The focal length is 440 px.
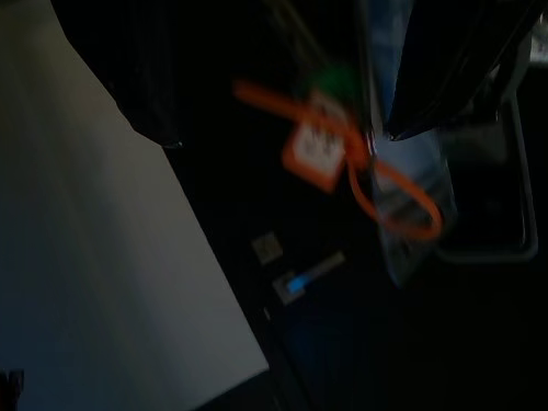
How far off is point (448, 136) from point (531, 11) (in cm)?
15.8

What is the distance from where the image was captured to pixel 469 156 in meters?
0.217

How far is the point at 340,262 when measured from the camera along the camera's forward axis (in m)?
0.917

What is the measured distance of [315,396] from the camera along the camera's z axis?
879 mm

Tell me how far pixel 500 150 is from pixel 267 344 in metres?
0.746

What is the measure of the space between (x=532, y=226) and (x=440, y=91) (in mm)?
153

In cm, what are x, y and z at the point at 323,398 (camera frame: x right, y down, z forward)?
(9.8, 38.2, 88.0)

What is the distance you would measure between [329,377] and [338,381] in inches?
0.77

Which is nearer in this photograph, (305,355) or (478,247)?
(478,247)

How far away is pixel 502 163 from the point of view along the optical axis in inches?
8.34

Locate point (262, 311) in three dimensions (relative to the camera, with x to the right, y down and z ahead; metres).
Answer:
(-0.024, 0.215, 0.890)

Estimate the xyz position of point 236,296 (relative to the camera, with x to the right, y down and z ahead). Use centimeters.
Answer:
(-7.8, 18.5, 89.2)

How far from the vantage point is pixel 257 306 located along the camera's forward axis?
0.891 m

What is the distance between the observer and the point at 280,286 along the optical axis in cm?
90.1

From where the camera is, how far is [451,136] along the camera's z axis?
218 mm

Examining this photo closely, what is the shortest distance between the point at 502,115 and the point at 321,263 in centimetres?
72.3

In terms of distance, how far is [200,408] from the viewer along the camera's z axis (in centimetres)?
85.3

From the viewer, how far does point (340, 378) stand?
88.7 centimetres

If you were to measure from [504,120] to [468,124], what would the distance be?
0.016 metres

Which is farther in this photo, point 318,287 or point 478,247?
point 318,287
